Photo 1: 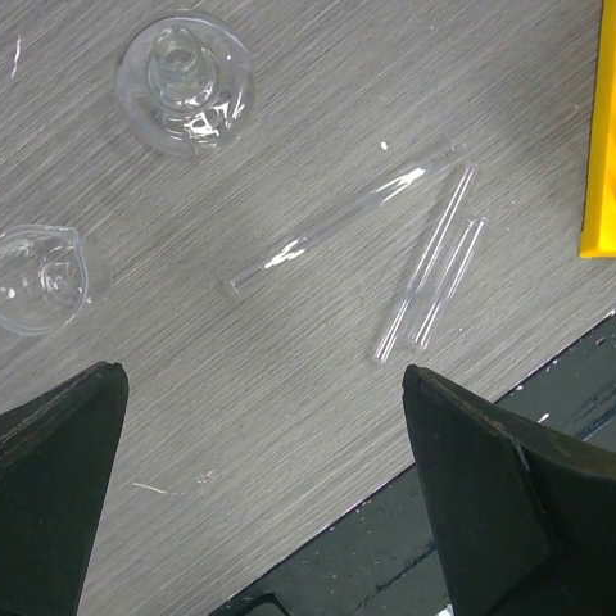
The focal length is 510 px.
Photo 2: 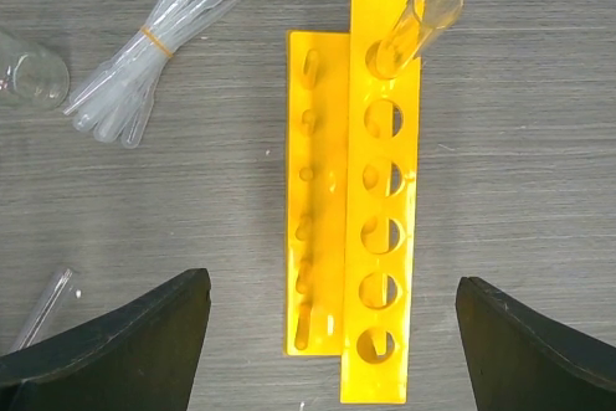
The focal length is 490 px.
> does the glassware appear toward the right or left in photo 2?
Left
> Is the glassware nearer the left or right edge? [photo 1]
Left
